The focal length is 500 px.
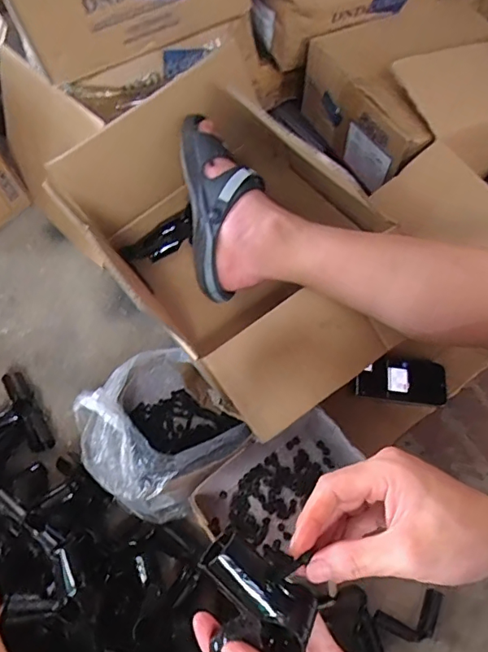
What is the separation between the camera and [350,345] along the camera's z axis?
0.647m

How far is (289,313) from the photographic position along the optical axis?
24.42 inches

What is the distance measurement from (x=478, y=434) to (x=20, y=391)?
689 mm

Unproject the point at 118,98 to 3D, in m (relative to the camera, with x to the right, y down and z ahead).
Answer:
(-0.197, -0.358, 0.799)

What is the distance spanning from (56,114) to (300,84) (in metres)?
0.455

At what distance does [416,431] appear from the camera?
0.734m

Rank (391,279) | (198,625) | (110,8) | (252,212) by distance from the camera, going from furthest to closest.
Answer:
1. (110,8)
2. (252,212)
3. (391,279)
4. (198,625)

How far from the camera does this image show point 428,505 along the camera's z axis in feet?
0.967

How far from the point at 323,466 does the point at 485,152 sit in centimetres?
58.2

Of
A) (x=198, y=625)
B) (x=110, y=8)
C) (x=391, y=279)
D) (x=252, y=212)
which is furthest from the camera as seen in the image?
(x=110, y=8)

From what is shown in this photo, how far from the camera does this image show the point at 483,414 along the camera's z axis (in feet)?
2.435

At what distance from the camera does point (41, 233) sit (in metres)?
0.959

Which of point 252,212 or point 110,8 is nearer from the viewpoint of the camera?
point 252,212

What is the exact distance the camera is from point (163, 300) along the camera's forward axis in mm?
752

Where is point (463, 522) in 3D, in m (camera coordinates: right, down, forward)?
(0.130, 0.116, 0.291)

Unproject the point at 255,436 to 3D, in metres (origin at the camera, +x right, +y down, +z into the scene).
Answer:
(0.015, 0.142, 0.636)

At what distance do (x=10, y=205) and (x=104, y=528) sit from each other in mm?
617

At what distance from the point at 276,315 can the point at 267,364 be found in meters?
0.062

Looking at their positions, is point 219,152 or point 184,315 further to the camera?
point 184,315

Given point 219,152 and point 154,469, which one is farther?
point 219,152

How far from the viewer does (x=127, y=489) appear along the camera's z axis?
586 mm

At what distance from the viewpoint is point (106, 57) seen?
2.400 feet

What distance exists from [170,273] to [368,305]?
324 millimetres
